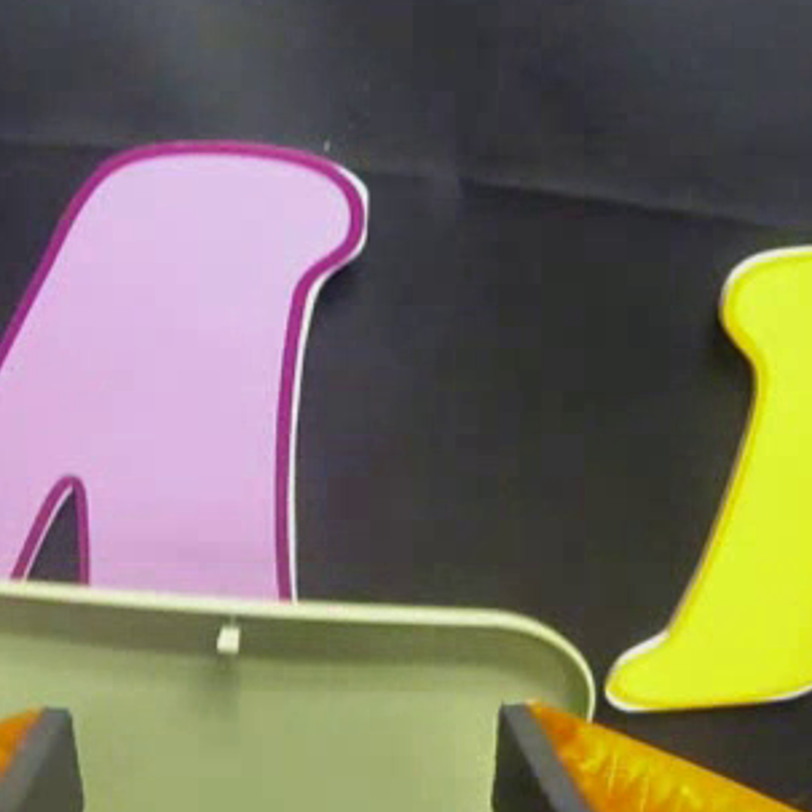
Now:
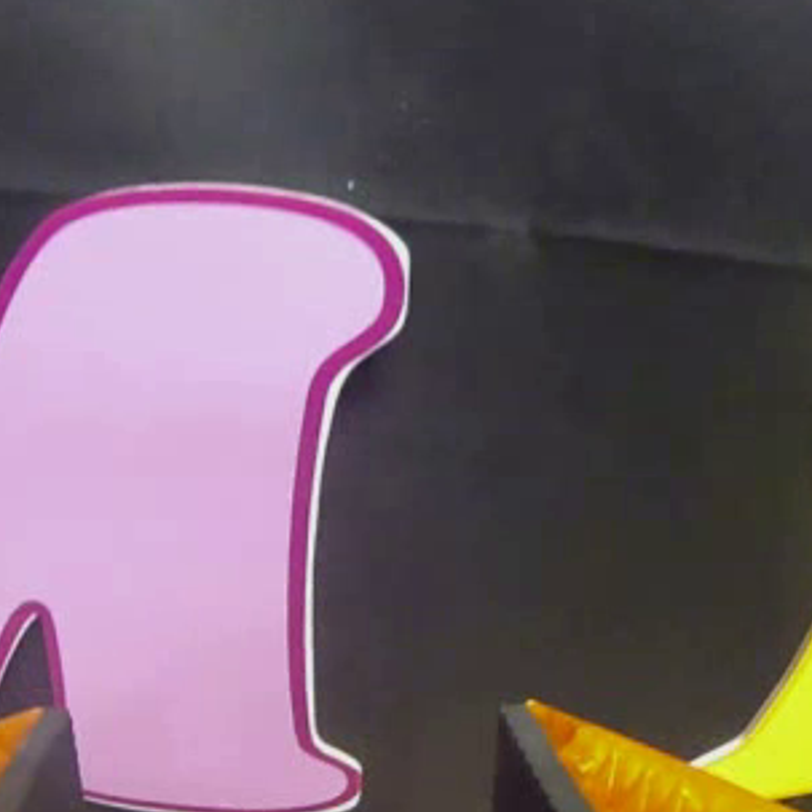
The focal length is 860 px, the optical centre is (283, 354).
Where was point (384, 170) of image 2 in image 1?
[352, 132]
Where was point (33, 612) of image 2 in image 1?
[70, 484]
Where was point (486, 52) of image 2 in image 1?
[426, 48]
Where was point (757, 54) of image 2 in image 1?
[638, 47]
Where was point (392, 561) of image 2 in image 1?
[356, 439]
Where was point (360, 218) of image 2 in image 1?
[336, 169]
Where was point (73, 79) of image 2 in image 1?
[122, 64]
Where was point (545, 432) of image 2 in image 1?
[474, 335]
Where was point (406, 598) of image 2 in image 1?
[368, 473]
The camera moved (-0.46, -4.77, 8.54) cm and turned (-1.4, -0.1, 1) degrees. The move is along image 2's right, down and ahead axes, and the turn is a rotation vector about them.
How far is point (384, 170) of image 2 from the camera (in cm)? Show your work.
In image 1: (352, 132)
Lens distortion: too large to triangulate
Depth ~ 24.7 cm
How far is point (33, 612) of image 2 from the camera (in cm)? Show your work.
In image 1: (70, 484)
Lens distortion: too large to triangulate
Depth ~ 29.6 cm
